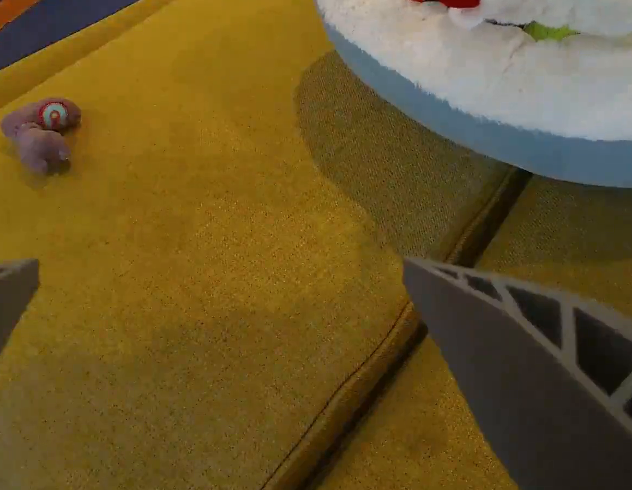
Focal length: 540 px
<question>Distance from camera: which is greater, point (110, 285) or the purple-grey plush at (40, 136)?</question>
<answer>the purple-grey plush at (40, 136)</answer>
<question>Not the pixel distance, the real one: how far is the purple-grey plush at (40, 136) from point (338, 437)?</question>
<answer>It's about 38.2 centimetres.</answer>
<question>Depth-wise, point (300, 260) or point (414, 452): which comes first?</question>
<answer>I'd say point (414, 452).</answer>
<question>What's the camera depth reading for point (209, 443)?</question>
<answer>Approximately 35.9 centimetres.</answer>
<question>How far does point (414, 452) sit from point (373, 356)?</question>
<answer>8.2 centimetres or so.</answer>
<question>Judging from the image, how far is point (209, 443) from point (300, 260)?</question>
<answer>Roughly 14.7 centimetres in a straight line.</answer>
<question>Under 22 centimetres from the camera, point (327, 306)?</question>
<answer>No.</answer>
